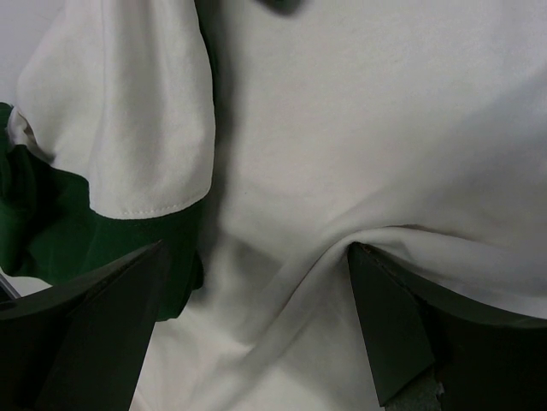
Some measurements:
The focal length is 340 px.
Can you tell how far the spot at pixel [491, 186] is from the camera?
Looks like 11.6 cm.
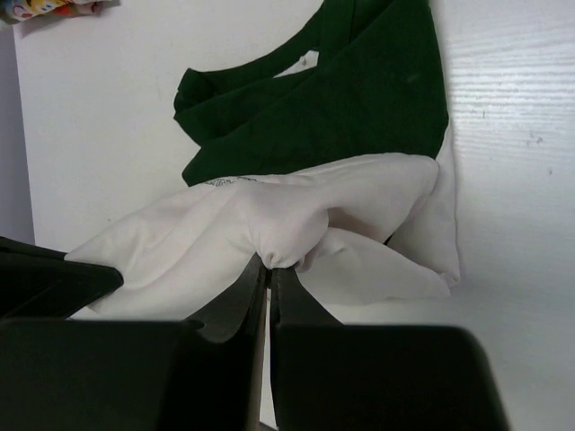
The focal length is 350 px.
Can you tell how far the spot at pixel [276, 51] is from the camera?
Looks like 33.7 cm.
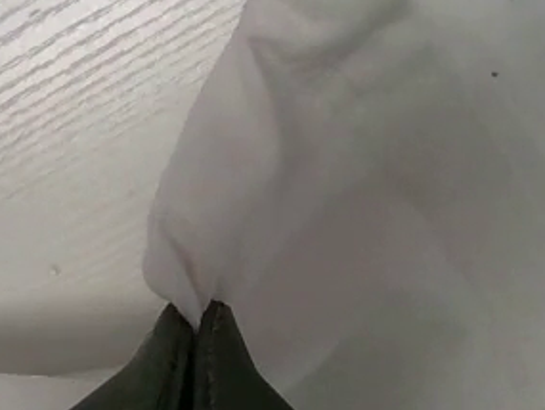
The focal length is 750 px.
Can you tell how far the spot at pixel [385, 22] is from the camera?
Looks like 19.6 cm.
